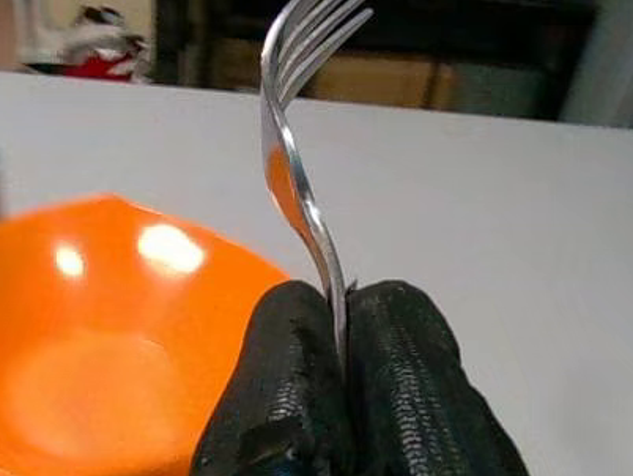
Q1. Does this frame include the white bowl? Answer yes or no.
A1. No.

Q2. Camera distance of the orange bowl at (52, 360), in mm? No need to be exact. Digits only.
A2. 318

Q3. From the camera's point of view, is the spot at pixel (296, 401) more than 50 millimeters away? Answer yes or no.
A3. Yes.

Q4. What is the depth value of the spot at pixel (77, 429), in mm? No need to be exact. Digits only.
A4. 283

